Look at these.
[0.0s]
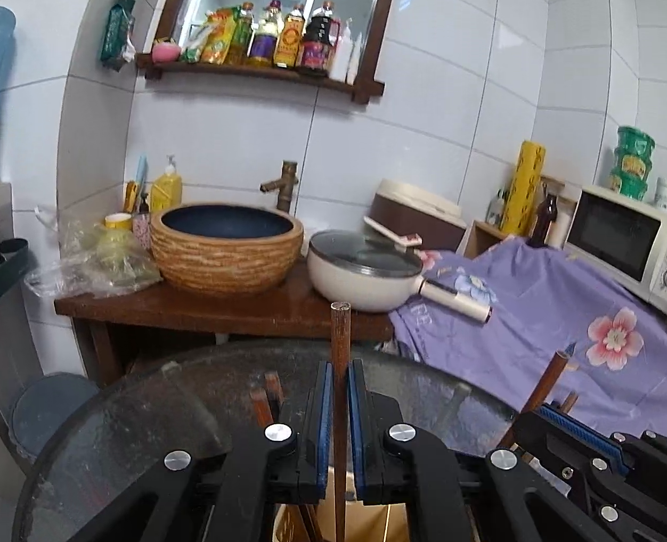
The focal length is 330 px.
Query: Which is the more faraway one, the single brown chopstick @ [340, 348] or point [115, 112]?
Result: point [115, 112]
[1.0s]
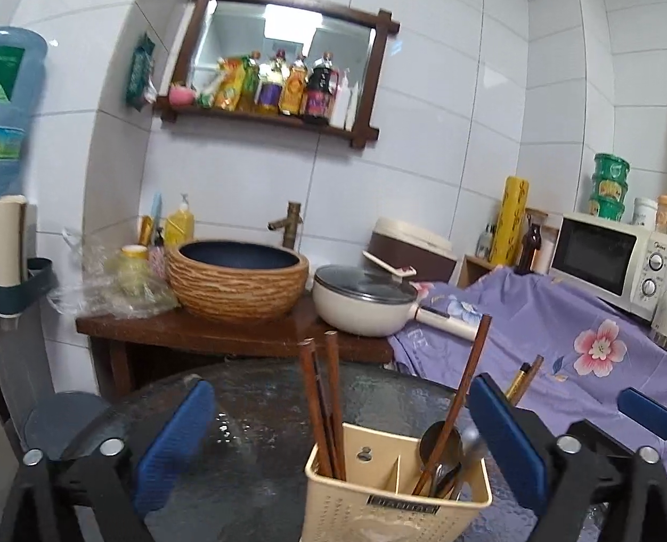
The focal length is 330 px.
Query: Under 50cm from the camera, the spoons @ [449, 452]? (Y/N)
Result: Y
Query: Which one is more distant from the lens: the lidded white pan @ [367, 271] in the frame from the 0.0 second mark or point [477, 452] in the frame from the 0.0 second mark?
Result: the lidded white pan @ [367, 271] in the frame from the 0.0 second mark
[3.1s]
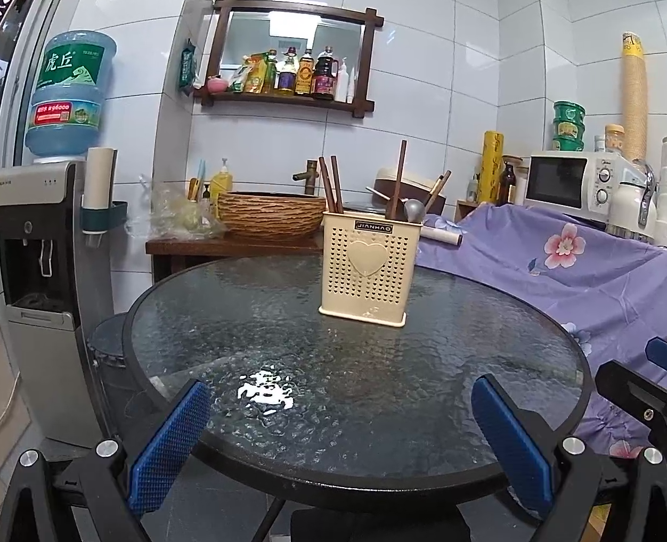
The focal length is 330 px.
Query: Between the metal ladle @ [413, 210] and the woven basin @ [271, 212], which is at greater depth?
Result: the woven basin
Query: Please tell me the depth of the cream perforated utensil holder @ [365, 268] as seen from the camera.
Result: 47.1cm
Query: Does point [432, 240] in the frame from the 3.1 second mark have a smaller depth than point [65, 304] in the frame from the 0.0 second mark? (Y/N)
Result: N
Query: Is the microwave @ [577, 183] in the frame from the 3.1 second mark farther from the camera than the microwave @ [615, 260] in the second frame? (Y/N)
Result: Y
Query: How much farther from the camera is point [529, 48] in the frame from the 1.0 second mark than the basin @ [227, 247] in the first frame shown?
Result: 49.6cm
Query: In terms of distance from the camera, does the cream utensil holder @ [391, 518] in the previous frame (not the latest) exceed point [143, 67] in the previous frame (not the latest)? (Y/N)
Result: N
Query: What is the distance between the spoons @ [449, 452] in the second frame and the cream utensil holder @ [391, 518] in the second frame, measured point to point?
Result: 7.4cm
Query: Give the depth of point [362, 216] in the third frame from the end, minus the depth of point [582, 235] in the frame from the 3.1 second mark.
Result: 32.7cm
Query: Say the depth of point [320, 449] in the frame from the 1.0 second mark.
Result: 22.6cm
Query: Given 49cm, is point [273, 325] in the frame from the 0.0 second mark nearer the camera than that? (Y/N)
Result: N
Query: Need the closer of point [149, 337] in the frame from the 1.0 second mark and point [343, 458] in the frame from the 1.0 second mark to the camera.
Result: point [343, 458] in the frame from the 1.0 second mark
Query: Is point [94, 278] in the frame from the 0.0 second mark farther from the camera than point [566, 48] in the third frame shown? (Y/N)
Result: N
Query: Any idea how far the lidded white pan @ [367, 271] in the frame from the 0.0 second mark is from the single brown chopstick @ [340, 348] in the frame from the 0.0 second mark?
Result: 57.3cm
